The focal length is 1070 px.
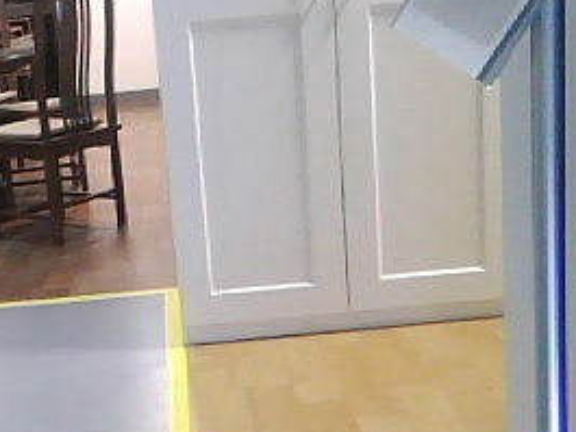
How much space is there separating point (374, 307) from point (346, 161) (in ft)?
1.39

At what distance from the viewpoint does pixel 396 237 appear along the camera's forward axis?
9.823ft

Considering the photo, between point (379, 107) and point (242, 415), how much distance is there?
90.4cm

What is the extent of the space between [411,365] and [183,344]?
0.62 metres

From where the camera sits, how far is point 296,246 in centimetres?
298.3

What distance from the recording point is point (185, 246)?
2.93 meters

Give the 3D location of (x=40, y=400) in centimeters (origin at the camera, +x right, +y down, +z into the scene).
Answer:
(-61.1, 45.8, 258.9)

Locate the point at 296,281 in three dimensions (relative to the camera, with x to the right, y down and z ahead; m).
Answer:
(0.021, 0.184, 3.005)

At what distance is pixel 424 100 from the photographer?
9.489ft

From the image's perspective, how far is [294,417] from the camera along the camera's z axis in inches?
98.52

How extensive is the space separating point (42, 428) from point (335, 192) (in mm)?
1033

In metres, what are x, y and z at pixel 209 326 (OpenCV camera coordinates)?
(-0.222, 0.315, 3.009)

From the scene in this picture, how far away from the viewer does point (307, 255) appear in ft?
9.82

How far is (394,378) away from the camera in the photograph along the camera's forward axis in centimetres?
268.5

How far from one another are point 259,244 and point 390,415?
70.1cm

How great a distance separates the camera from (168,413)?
245.3cm

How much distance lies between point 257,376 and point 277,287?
0.33m

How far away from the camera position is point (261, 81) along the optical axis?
2828mm
